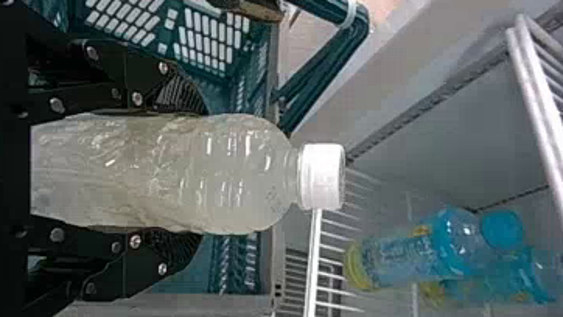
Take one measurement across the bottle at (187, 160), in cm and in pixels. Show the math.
True size ≈ 5.1 cm
Endpoints: (187, 117), (187, 230)
Size in pixels = 230 - 117 = 113 px
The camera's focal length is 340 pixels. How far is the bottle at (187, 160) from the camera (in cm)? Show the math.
Depth = focal length × true size / size in pixels = 340 × 5.1 / 113 = 15.3 cm
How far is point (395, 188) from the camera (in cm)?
54.7
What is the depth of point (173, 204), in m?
0.143
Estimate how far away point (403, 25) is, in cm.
29.6
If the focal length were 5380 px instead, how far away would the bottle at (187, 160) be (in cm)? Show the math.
Depth = focal length × true size / size in pixels = 5380 × 5.1 / 113 = 242.8 cm
